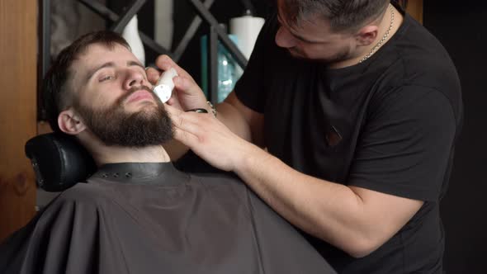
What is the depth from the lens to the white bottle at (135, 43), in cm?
221.1
